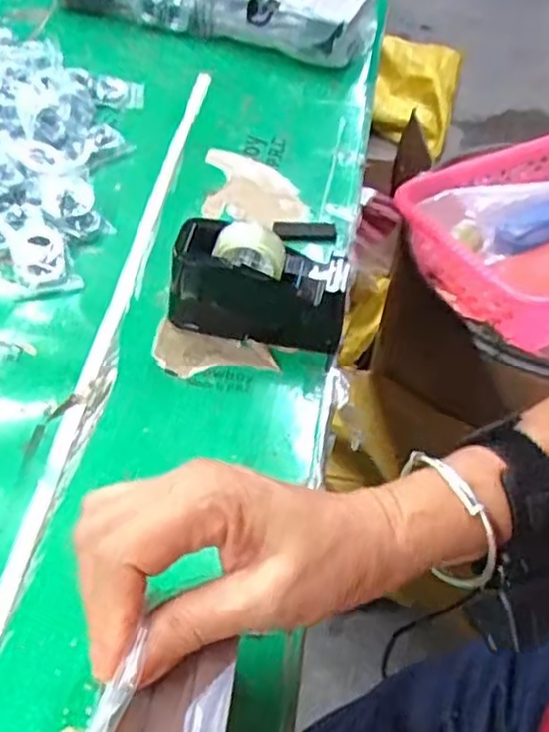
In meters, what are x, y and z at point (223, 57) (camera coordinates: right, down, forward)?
(-0.047, -0.285, 0.672)

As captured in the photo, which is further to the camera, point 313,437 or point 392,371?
point 392,371

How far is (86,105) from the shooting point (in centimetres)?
60.9

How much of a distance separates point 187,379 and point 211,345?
0.03 meters

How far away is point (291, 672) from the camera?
1.213ft

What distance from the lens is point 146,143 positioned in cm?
60.1

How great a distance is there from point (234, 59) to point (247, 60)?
0.01 metres

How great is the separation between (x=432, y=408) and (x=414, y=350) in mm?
70

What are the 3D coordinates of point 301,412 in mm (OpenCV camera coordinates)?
(17, 30, 460)

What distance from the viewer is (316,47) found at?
0.67m

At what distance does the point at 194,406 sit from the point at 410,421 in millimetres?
442

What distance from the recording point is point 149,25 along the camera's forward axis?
27.68 inches

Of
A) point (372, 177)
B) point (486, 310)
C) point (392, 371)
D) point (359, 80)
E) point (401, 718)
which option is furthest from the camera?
point (372, 177)

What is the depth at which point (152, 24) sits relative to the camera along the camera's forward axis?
0.70 m

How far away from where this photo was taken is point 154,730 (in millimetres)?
275

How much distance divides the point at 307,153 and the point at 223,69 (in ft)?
0.43

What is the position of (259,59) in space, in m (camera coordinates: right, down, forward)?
(-0.014, -0.283, 0.673)

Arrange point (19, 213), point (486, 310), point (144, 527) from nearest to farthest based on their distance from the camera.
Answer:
point (144, 527) < point (19, 213) < point (486, 310)

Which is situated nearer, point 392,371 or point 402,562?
point 402,562

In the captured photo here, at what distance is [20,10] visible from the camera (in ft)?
2.35

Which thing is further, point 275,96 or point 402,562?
point 275,96

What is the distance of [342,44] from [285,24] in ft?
0.18

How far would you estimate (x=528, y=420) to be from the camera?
1.147 ft
